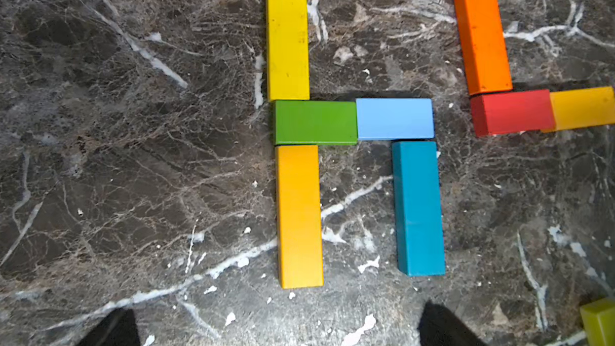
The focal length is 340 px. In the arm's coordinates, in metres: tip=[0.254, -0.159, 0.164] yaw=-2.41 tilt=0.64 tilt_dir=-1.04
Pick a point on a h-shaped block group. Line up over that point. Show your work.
H-shaped block group: at (314, 123)
Going straight down, the gripper lands at: (243, 239)
Error right in the picture ≈ 0.050 m
Error up in the picture ≈ 0.077 m
Picture right, in the arm's axes = (cos(yaw), sin(yaw)) = (cos(-2.41), sin(-2.41)) = (-0.744, -0.668)
Picture up, in the arm's axes = (-sin(yaw), cos(yaw)) = (0.668, -0.744)
Move = error right × picture right + error up × picture up = 0.050 × (-0.744, -0.668) + 0.077 × (0.668, -0.744) = (0.014, -0.091) m
New position = tip + move = (0.254, -0.159) + (0.014, -0.091) = (0.268, -0.250) m
Length of the move = √(0.014² + (-0.091)²) = 0.092 m
Already lined up (within 0.02 m)? 0.092 ≥ 0.02, so no
